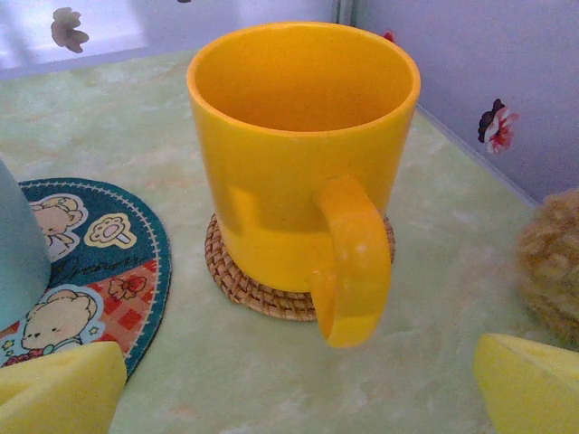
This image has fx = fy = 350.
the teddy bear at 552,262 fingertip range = 9 centimetres.
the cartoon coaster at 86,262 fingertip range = 15 centimetres.
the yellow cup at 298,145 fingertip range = 6 centimetres.
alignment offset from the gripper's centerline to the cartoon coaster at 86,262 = Left by 11 centimetres, down by 3 centimetres.
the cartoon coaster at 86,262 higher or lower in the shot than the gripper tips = Higher.
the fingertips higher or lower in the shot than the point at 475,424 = Higher.
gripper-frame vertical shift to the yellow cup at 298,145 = Up by 5 centimetres.
